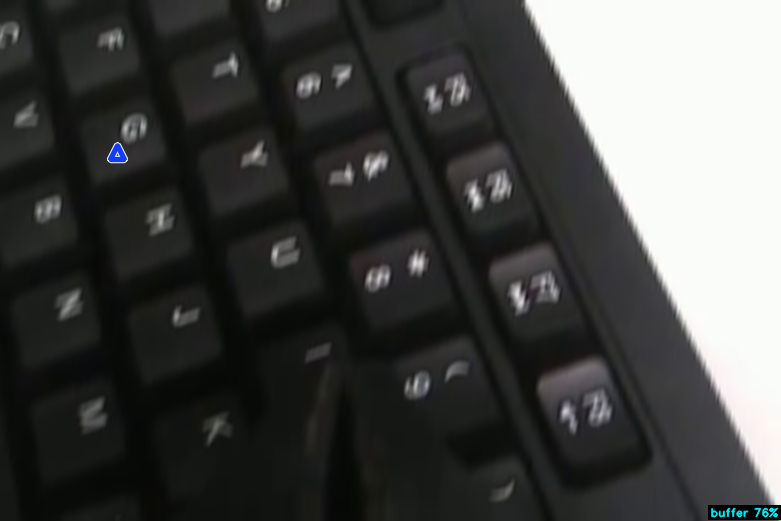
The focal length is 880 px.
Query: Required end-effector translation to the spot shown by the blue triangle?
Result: left: 0.039 m, then up: 0.030 m, then forward: 0.053 m
